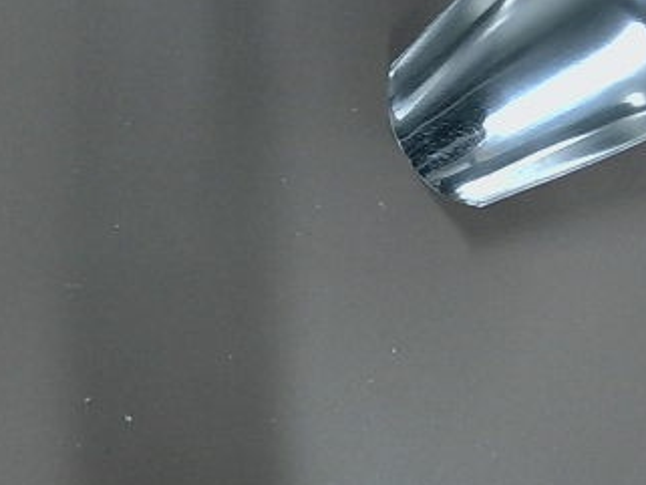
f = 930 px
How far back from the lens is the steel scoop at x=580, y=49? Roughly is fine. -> 37 centimeters.
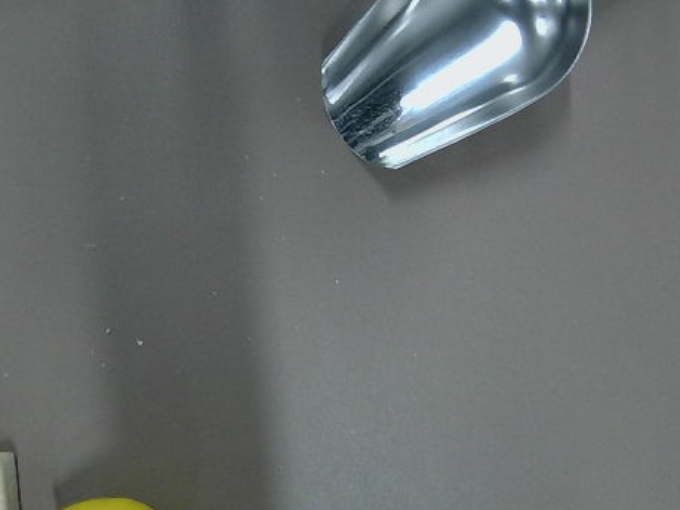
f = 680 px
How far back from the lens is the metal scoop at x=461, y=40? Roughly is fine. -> 35 centimeters.
